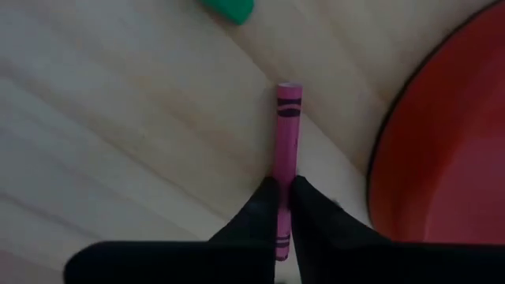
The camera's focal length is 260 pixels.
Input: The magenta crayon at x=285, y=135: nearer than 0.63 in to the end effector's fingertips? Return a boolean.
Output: False
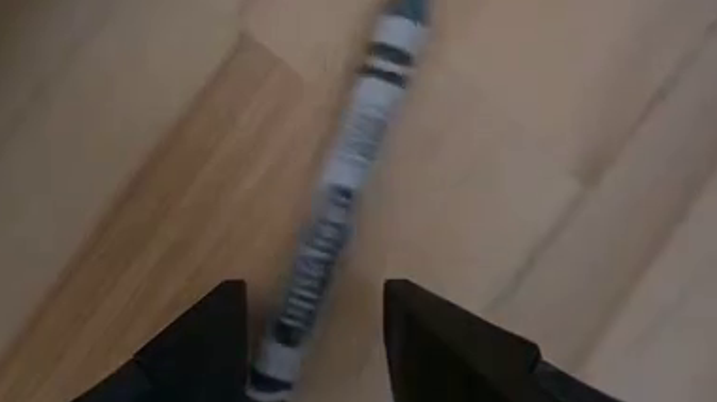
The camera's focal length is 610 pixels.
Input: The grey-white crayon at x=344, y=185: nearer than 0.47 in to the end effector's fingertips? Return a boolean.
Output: False
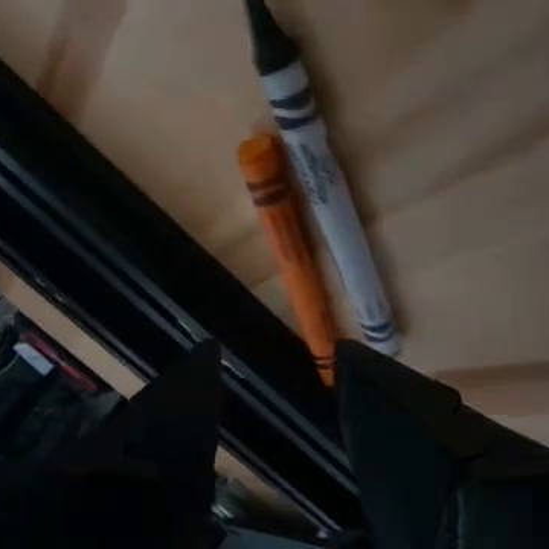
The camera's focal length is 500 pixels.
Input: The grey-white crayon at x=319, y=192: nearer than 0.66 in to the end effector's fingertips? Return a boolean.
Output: False
